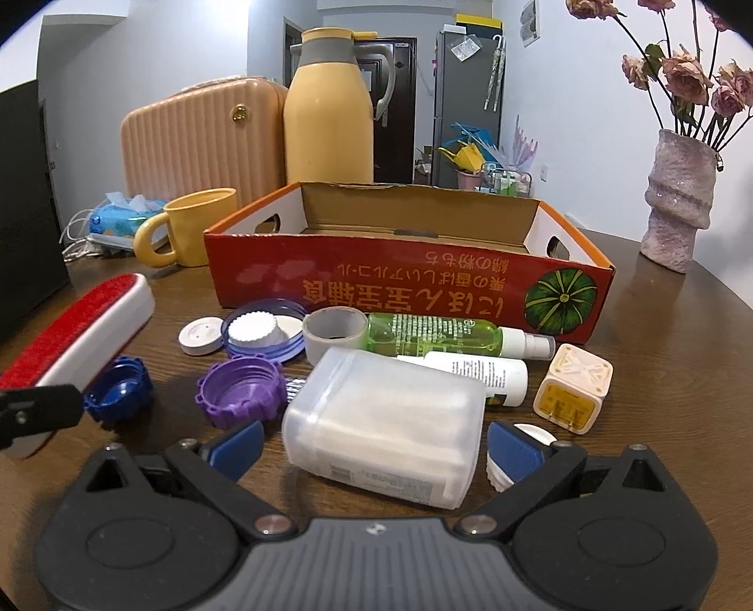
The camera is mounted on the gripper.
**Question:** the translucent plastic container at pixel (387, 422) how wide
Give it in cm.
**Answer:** Looks like 8.2 cm.

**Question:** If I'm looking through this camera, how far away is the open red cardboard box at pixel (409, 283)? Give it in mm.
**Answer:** I'd say 248 mm.

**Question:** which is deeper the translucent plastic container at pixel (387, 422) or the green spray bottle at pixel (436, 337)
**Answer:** The green spray bottle is the farther one.

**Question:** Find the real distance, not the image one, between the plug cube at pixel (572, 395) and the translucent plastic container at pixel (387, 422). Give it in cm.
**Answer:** It comes to 10.9 cm.

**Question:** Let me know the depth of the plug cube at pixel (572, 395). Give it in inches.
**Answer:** 6.8 in.

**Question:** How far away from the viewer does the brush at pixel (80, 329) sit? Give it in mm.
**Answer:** Estimated at 120 mm.

